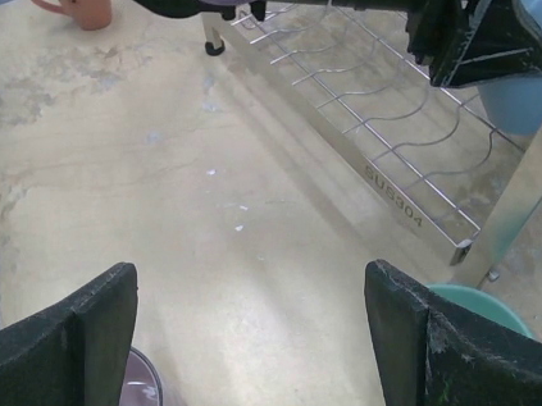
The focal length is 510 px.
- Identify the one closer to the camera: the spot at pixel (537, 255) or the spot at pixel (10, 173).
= spot at pixel (537, 255)
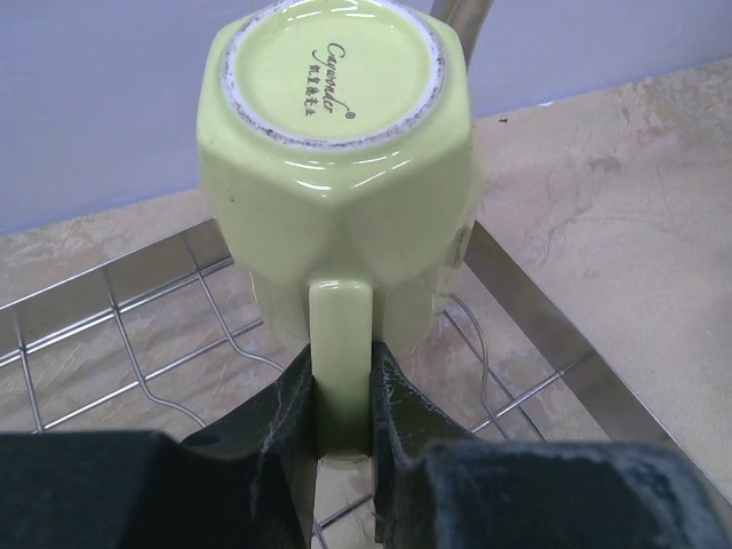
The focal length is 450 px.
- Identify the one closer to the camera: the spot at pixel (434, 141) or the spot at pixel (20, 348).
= spot at pixel (434, 141)
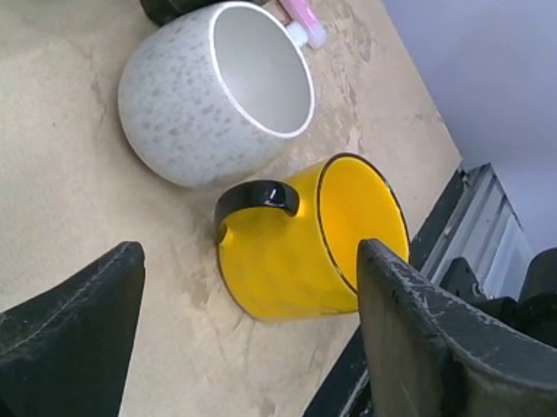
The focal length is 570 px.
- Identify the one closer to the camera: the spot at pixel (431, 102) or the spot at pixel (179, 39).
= spot at pixel (179, 39)
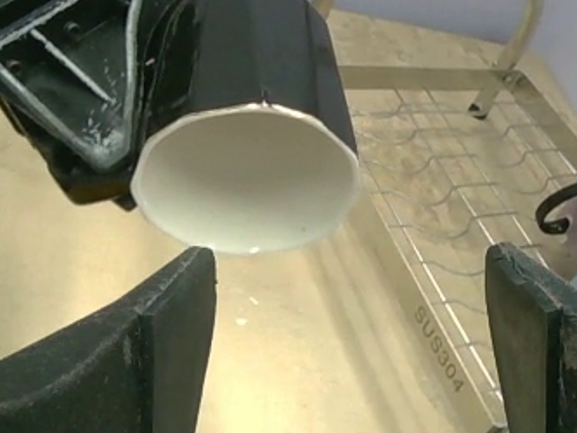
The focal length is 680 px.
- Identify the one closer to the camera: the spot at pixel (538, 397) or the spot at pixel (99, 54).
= spot at pixel (538, 397)
